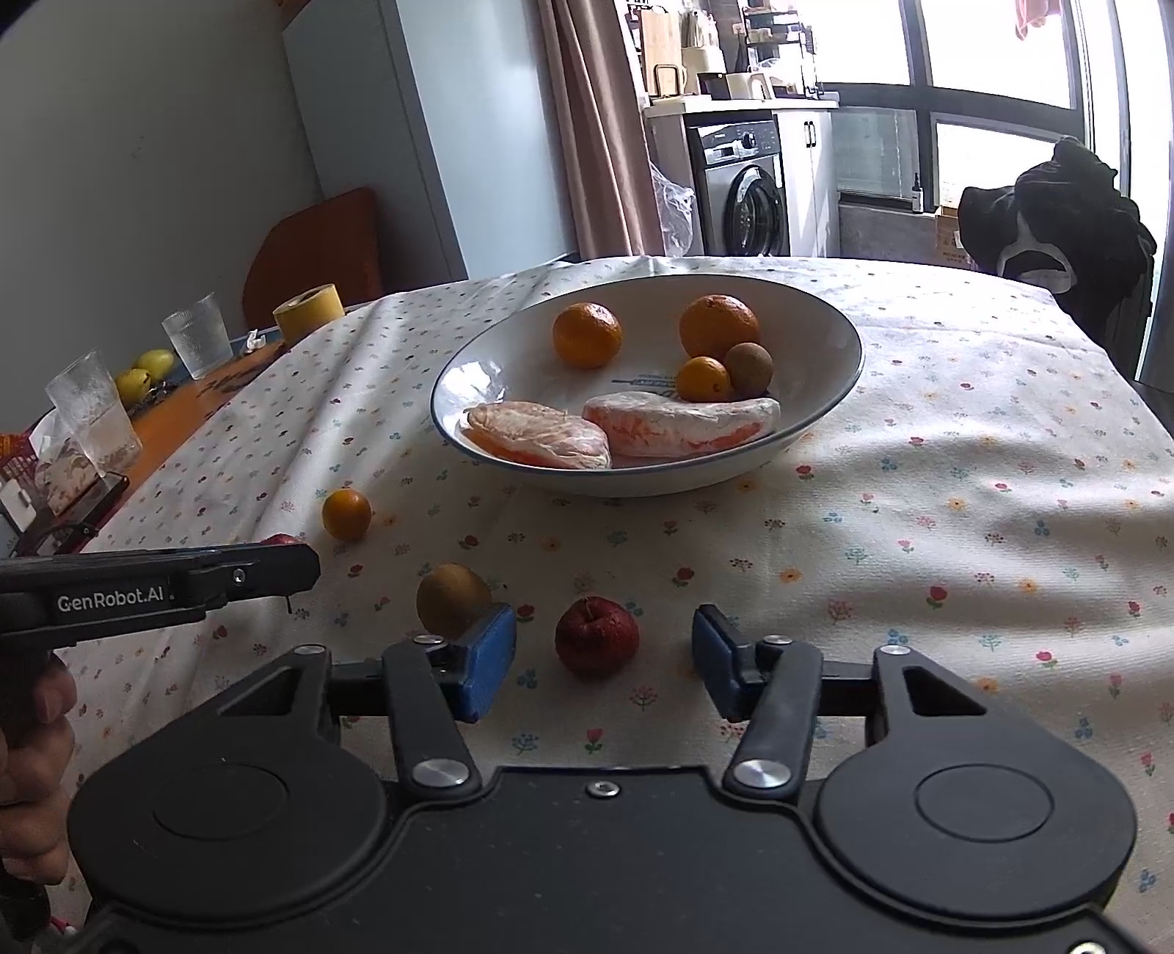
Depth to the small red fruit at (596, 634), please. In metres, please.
0.157
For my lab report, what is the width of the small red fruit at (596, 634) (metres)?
0.025
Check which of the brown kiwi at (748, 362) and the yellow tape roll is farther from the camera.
yellow tape roll
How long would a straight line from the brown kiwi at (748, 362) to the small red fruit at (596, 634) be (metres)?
0.158
